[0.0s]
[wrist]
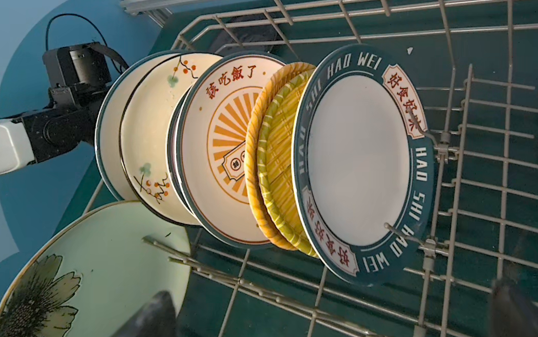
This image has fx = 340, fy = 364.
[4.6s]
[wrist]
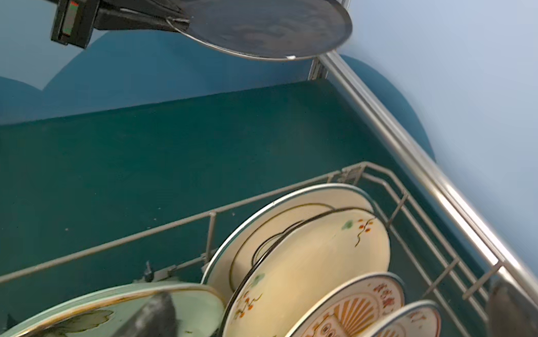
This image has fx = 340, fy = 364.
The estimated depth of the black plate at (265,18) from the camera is 0.366 metres.
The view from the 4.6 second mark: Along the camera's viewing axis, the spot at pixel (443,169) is 0.597 metres out.
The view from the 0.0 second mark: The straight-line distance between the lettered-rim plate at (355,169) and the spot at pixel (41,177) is 0.701 metres.
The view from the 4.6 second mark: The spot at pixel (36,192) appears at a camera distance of 0.541 metres.
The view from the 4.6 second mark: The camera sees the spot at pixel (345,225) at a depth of 0.358 metres.
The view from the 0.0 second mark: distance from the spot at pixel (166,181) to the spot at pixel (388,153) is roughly 0.248 metres
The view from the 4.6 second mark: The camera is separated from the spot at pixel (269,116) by 0.706 metres.
